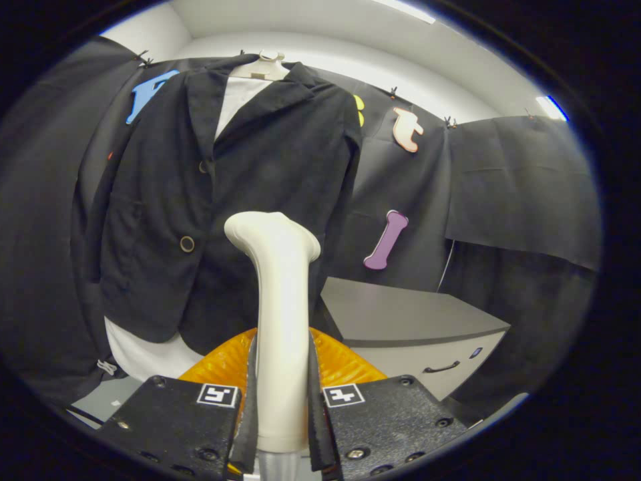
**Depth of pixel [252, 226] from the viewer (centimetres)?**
Close to 14.9 centimetres.

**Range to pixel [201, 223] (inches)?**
It's about 9.6 inches away.

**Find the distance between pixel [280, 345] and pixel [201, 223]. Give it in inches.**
Estimated: 8.4 inches.

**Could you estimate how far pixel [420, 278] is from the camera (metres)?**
Close to 1.045 metres.

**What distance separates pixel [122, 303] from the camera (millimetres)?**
I'd say 194 millimetres.

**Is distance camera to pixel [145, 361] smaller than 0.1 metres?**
no

